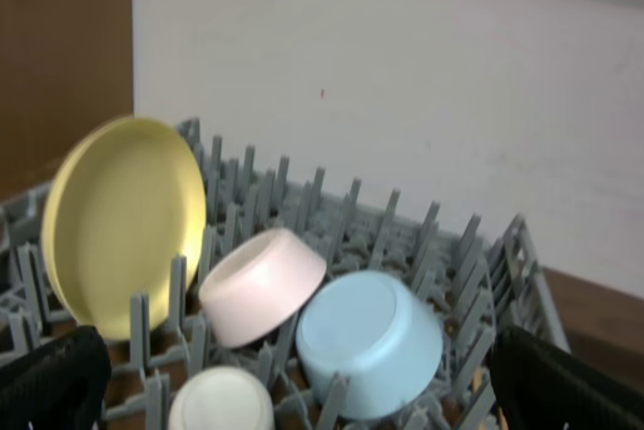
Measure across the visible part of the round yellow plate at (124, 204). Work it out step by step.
Physical span ~ 17.6 cm
Edge pixels: (107, 337), (138, 118)
Apparent span = sqrt((138 - 107)**2 + (337 - 118)**2) = 221 px
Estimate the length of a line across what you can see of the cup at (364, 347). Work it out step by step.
Physical span ~ 10.8 cm
Edge pixels: (316, 398), (414, 296)
Apparent span = sqrt((414 - 316)**2 + (398 - 296)**2) = 141 px
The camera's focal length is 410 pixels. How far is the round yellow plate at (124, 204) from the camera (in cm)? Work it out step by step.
Distance = focal length * physical span / apparent span = 410 * 17.6 / 221 = 32.7 cm
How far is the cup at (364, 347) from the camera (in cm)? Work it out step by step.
Distance = focal length * physical span / apparent span = 410 * 10.8 / 141 = 31.4 cm
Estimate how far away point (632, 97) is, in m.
0.500
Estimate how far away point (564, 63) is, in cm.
51.0
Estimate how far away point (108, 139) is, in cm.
30.5
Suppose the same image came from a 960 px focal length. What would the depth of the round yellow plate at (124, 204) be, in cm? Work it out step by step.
Distance = focal length * physical span / apparent span = 960 * 17.6 / 221 = 76.5 cm
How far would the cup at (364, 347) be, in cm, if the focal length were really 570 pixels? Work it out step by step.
Distance = focal length * physical span / apparent span = 570 * 10.8 / 141 = 43.7 cm
